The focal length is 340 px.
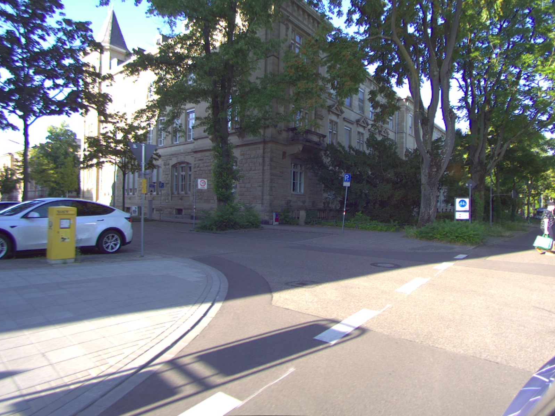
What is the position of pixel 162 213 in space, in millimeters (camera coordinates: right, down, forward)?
(-11503, 538, 34180)

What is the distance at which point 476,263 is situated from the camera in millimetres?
9511

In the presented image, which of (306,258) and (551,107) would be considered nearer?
(306,258)

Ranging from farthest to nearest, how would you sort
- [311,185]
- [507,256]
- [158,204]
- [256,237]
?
[158,204] → [311,185] → [256,237] → [507,256]

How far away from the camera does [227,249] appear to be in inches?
459

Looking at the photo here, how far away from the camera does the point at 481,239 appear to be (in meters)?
16.1

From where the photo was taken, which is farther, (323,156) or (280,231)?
(323,156)

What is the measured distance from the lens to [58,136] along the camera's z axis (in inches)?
2317

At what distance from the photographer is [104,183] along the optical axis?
141 feet

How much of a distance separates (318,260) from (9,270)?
23.3 feet

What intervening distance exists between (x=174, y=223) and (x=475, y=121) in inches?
929

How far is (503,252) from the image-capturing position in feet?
42.6

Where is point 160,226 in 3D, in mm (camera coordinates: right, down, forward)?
(-7769, 1205, 22734)

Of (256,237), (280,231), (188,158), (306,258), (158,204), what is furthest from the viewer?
(158,204)

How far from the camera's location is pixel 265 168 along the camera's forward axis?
2512 centimetres

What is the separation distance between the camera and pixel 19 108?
1176cm

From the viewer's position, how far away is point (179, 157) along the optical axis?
107 feet

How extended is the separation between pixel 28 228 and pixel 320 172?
65.9 feet

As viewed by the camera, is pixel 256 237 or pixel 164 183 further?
pixel 164 183

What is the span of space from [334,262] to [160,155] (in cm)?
2359

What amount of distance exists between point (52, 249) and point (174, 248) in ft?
14.8

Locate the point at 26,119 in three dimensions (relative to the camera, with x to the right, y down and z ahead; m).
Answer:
(-9.36, -3.18, 12.57)

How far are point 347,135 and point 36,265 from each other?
3450cm
